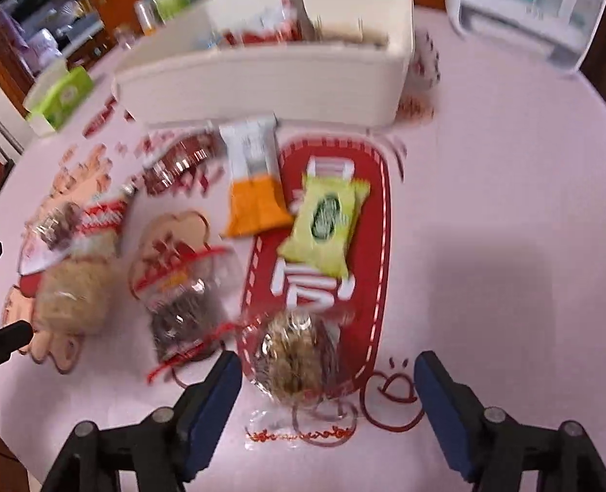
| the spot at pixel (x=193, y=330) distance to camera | 0.162 meters. |
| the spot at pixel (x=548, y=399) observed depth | 0.130 meters. |
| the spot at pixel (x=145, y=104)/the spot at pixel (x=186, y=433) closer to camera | The spot at pixel (x=186, y=433). |
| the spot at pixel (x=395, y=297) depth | 0.179 meters. |
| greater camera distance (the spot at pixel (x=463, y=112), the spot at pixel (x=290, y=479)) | The spot at pixel (x=463, y=112). |
